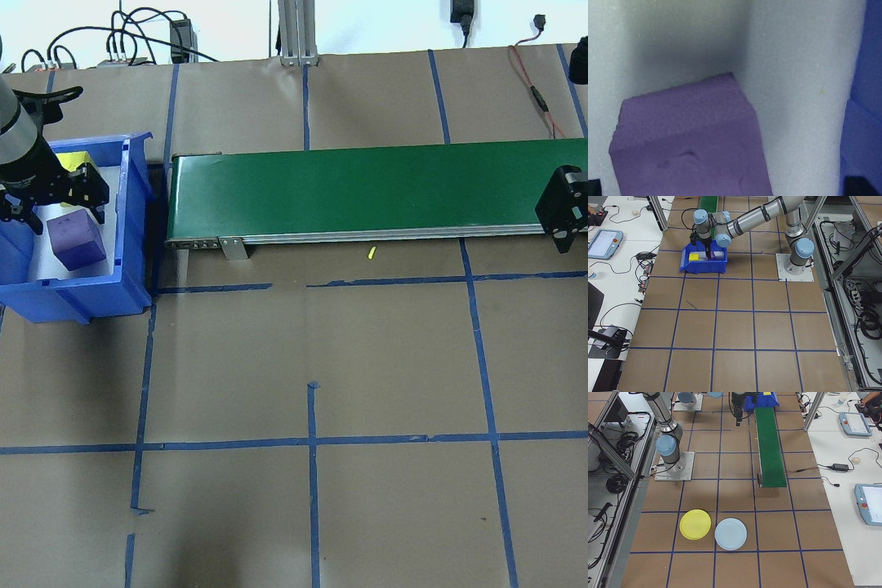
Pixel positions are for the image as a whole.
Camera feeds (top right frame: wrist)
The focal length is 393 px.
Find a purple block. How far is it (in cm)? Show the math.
Location: (699, 173)
Endpoints: (620, 191), (763, 154)
Span in the image = sqrt((763 - 620)^2 + (191 - 154)^2) = 148 px
True span: about 5.9 cm
Depth = focal length * true span / span in the image = 393 * 5.9 / 148 = 15.7 cm
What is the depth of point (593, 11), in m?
0.207
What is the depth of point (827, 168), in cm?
22.6
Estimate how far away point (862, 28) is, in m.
0.206
